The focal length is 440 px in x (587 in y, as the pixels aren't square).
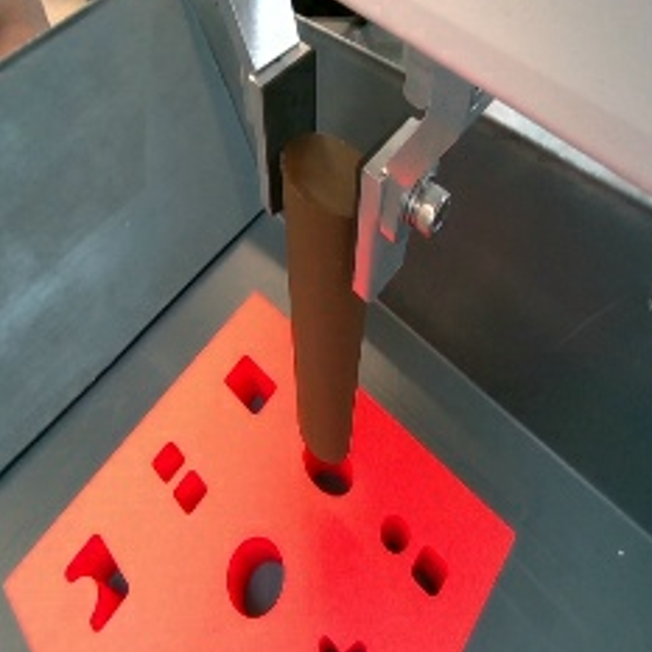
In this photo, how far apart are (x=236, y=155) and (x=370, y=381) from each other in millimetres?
226

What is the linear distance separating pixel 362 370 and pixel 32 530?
280 millimetres

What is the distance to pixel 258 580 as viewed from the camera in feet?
0.995

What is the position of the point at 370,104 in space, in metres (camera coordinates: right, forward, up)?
(0.035, 0.347, 0.132)

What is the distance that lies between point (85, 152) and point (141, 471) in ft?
0.761

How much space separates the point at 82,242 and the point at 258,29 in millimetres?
326

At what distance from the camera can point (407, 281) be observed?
0.375 metres

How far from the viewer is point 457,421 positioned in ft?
1.153

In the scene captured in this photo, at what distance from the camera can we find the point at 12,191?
0.356 meters

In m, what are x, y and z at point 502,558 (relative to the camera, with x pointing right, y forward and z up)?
(0.103, 0.260, -0.102)

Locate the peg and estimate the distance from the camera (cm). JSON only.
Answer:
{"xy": [320, 312], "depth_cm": 15.9}

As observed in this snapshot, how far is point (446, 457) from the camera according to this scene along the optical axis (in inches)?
13.35

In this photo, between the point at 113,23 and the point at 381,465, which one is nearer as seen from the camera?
the point at 381,465

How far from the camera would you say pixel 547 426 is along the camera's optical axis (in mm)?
333

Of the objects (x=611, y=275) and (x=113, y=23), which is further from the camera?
(x=113, y=23)

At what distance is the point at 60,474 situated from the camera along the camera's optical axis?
13.70 inches

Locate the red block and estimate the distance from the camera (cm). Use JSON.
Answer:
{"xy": [121, 535], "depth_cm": 27.6}

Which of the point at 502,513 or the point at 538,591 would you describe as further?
the point at 502,513

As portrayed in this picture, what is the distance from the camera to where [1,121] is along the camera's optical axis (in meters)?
0.355
